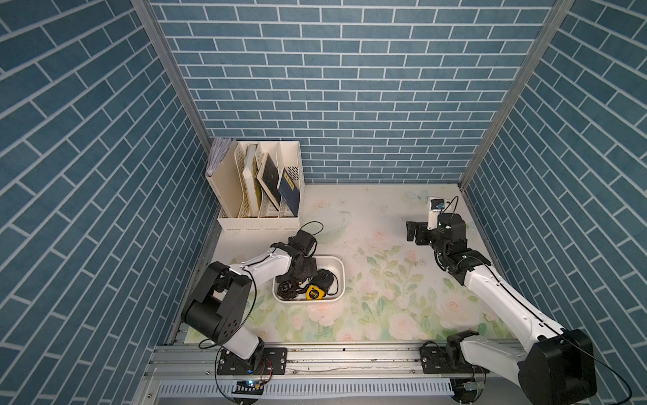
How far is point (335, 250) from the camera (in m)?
1.002
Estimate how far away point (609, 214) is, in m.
0.605
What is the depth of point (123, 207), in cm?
65.6
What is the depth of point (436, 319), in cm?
84.0
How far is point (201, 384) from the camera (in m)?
0.716
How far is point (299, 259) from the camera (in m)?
0.698
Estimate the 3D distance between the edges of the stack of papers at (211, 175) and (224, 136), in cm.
20.2
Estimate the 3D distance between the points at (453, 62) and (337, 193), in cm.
68.2
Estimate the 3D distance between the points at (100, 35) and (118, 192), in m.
0.376
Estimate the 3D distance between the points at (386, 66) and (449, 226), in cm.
58.3
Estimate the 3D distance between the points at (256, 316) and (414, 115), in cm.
94.6
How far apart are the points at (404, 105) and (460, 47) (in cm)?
24.3
